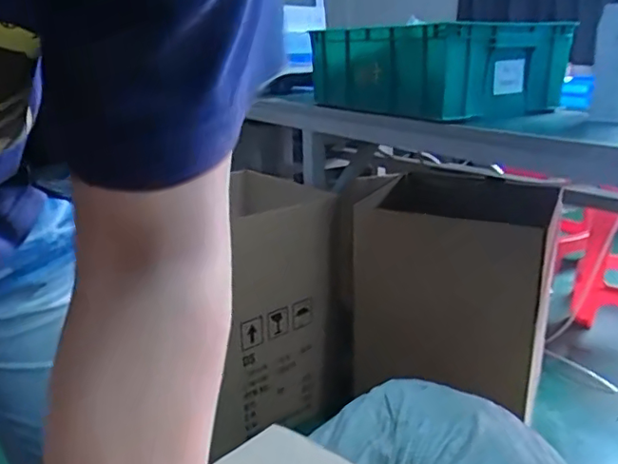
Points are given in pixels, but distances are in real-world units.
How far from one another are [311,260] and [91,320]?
118.5 centimetres

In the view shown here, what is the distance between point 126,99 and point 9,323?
1.140 feet

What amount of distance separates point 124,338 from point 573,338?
7.403 ft

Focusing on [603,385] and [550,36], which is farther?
[603,385]

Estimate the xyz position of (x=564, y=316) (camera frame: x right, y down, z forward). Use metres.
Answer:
(0.969, 0.319, 2.212)

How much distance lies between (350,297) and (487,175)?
16.79 inches

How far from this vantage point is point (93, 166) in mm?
271

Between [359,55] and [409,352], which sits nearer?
[359,55]

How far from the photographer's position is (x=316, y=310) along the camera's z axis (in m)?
1.42

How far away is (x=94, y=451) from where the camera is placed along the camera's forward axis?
0.809 feet

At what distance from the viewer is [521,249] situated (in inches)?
49.00

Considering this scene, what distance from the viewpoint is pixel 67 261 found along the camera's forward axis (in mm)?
542

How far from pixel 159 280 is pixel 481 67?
1.02m

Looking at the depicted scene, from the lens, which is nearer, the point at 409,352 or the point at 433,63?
the point at 433,63

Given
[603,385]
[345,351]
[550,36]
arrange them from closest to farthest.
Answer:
[550,36]
[345,351]
[603,385]

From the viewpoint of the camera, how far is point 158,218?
0.27 m

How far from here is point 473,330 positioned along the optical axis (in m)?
1.37

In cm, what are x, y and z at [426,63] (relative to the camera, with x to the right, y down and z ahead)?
(22.0, -31.7, 109.4)

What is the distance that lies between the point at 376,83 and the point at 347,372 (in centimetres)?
66.4

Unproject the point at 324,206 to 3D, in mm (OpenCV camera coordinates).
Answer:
(39, -63, 1466)

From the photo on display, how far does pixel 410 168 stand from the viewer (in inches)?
66.68

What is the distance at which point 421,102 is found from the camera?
43.98 inches

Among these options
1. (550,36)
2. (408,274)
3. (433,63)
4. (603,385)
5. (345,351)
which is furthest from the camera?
(603,385)
